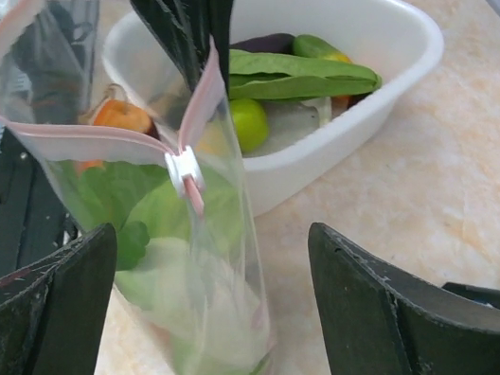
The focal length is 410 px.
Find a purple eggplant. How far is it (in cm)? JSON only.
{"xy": [274, 39], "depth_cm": 60.9}
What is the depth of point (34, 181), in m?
0.532
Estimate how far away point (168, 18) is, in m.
0.183
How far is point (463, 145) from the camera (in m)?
0.551
